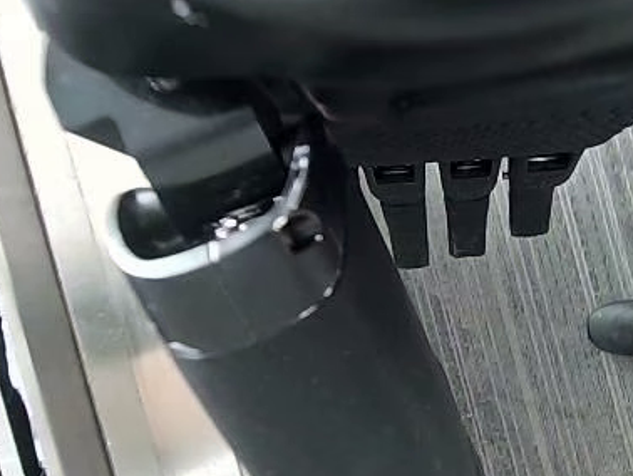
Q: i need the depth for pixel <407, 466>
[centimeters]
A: 7.0 cm
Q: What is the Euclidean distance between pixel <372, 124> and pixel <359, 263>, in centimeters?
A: 1.7 cm
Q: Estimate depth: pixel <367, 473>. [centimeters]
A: 6.9 cm
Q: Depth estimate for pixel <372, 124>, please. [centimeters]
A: 6.3 cm
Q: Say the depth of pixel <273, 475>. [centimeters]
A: 7.0 cm
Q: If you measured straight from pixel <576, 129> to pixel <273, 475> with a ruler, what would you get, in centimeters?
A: 6.3 cm
